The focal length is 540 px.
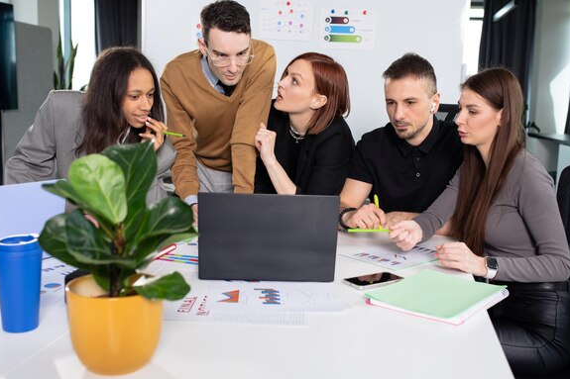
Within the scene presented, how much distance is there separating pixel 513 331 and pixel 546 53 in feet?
23.4

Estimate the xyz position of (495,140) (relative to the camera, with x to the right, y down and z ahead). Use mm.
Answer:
(673, -159, 1722)

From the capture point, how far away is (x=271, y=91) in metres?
2.28

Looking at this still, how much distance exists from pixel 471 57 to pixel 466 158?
6711 mm

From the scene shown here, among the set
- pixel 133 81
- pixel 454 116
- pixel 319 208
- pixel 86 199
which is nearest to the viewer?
pixel 86 199

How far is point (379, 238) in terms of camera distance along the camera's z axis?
1734mm

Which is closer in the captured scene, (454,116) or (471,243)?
(471,243)

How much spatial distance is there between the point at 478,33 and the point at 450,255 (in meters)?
7.56

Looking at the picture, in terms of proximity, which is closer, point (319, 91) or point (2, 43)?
point (319, 91)

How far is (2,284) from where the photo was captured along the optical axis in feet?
3.07

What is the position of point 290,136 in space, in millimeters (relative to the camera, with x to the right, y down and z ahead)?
(25, -227, 2282)

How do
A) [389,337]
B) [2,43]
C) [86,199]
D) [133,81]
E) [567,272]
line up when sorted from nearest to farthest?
1. [86,199]
2. [389,337]
3. [567,272]
4. [133,81]
5. [2,43]

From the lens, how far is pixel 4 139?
4369 mm

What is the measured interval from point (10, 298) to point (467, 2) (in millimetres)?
3082

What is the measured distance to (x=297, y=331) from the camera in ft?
3.29

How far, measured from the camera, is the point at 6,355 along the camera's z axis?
0.88m

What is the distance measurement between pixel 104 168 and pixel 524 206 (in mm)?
1279

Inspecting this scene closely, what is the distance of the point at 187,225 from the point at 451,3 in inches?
117

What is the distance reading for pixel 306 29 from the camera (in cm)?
335

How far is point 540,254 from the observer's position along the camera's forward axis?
1.52 meters

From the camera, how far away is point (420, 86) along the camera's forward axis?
203cm

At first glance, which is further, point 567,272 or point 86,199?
point 567,272

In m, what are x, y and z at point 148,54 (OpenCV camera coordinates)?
(-0.89, -0.88, 3.50)
